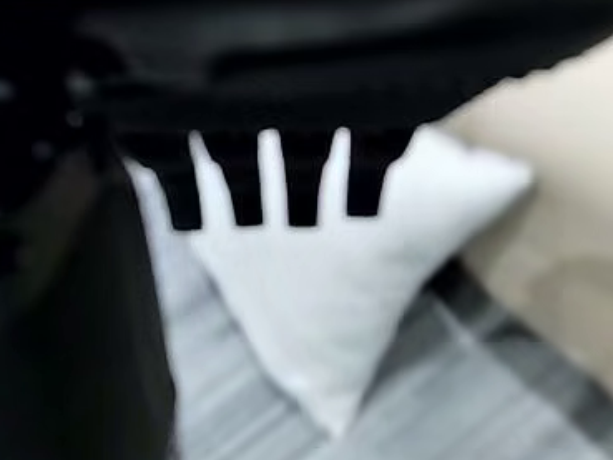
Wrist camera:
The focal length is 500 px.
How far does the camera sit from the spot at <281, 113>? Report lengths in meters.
About 0.067 meters
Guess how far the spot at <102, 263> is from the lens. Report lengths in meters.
About 0.070 meters
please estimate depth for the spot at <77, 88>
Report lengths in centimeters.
About 6.0 centimeters
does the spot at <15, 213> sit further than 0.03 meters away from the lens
Yes
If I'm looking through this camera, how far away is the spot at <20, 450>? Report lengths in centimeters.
About 6.7 centimeters
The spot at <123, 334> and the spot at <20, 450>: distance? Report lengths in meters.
About 0.020 meters
